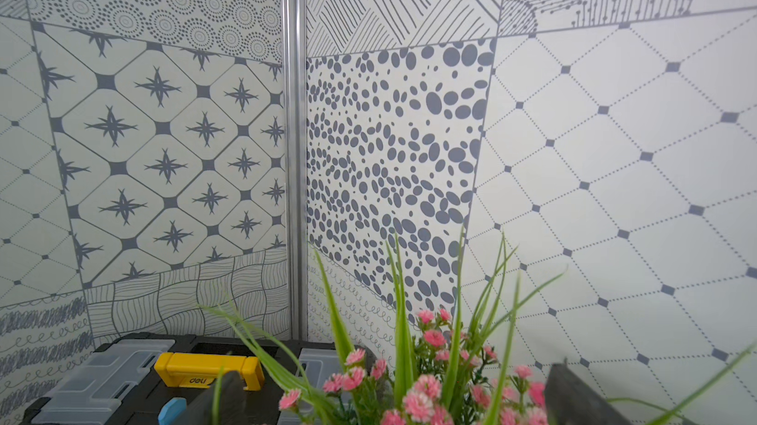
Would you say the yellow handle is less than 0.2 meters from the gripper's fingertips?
No.
